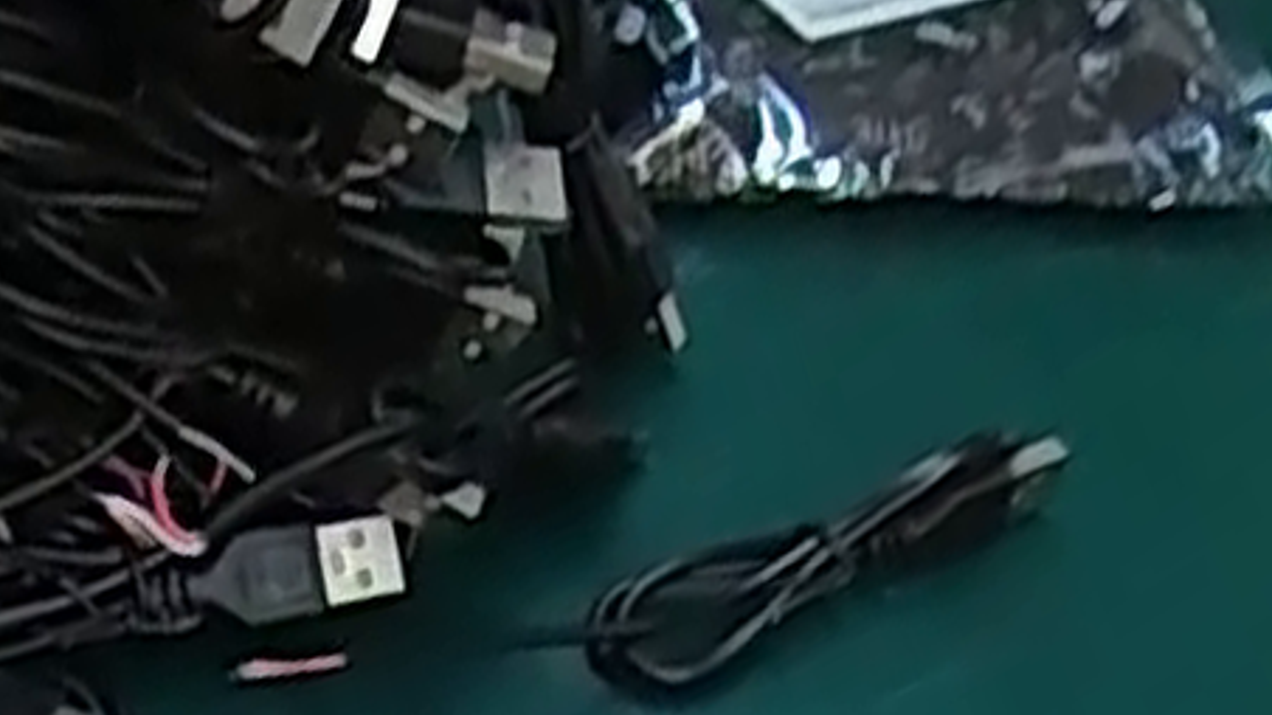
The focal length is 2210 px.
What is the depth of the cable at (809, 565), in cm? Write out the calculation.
Opposite edges: (591, 673), (1062, 437)
Real size ≈ 8.2 cm
Size in the image = √((1062 - 591)² + (673 - 437)²) = 527 px
Distance = focal length · real size / size in the image = 2210 · 8.2 / 527 = 34.4 cm
